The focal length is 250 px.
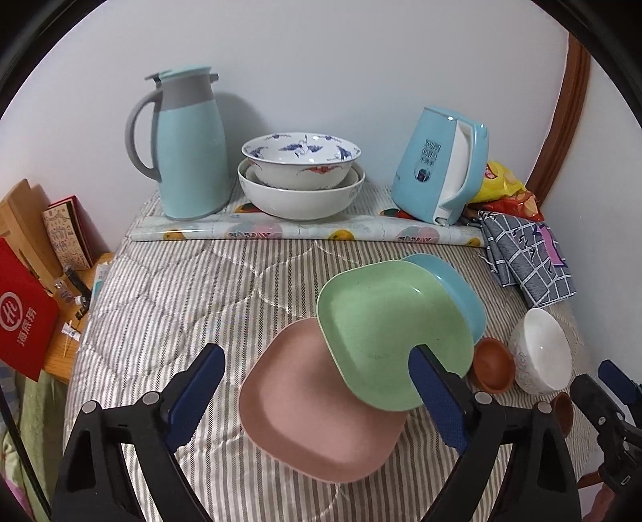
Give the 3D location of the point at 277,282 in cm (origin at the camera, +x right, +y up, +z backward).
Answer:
(-4.9, -0.4, -30.2)

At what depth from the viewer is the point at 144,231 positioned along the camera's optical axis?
31.2cm

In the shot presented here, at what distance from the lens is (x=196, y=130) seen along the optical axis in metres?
0.267

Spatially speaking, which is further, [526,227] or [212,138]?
[526,227]

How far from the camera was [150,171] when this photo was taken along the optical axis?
281 millimetres

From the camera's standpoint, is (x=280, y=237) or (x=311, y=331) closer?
(x=311, y=331)

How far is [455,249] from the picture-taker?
38.2 cm

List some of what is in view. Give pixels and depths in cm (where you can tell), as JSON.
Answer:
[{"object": "blue plate", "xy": [462, 289], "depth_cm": 29.4}, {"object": "teal thermos jug", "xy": [189, 145], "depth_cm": 27.4}, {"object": "blue kettle", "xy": [437, 165], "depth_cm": 33.1}, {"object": "green plate", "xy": [385, 325], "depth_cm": 23.6}, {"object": "red bag", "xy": [24, 317]}, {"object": "pink plate", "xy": [321, 414], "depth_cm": 20.5}]

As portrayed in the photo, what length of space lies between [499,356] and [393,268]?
0.182 m

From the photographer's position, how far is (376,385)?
0.639 feet

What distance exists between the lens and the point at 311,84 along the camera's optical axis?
1.094 feet

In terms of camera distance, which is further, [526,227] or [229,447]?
[526,227]

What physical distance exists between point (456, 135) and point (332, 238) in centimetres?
25.9

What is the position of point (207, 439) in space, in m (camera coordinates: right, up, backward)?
(-0.102, -0.148, -0.178)

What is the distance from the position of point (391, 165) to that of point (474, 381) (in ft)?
1.438

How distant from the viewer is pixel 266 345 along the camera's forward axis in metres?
0.248

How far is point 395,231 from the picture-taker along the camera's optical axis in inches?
13.89

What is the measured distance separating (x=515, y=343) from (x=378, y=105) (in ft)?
1.483
